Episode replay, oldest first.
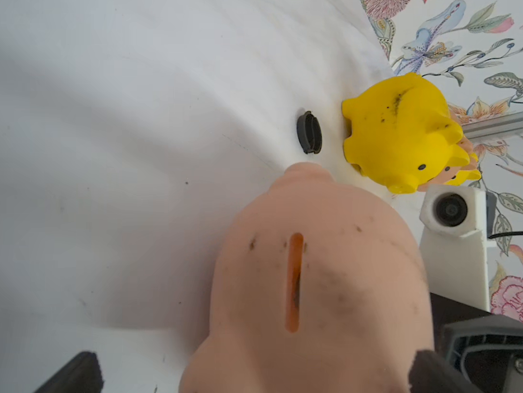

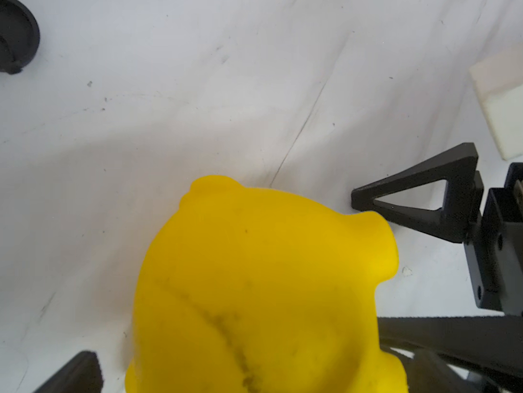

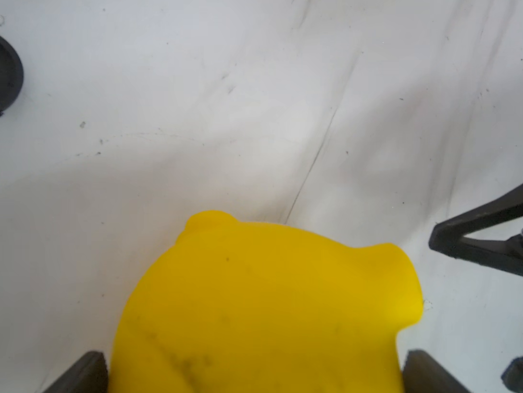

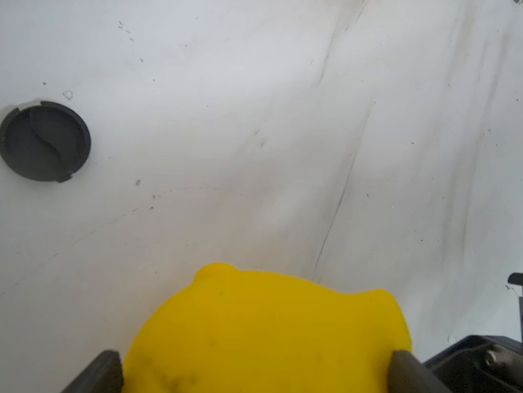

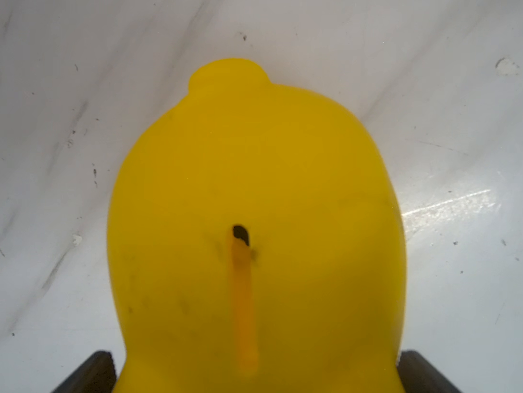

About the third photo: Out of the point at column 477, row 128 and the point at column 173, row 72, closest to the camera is the point at column 173, row 72.
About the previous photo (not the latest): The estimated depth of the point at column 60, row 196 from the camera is 148 mm.
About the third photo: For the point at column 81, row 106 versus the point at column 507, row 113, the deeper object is the point at column 507, row 113.
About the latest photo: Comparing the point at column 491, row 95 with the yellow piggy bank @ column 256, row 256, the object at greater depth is the point at column 491, row 95.
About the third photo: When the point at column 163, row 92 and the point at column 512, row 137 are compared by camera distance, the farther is the point at column 512, row 137.
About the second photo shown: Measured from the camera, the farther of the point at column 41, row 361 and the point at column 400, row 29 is the point at column 400, row 29.
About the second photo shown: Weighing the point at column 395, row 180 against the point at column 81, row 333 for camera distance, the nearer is the point at column 81, row 333.
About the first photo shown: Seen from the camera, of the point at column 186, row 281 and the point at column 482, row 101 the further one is the point at column 482, row 101.
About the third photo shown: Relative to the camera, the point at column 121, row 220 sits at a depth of 152 mm.
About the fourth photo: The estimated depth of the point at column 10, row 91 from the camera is 147 mm.
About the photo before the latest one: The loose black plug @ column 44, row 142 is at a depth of 145 mm.
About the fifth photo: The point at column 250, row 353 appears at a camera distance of 74 mm.
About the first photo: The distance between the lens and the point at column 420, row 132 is 303 mm.
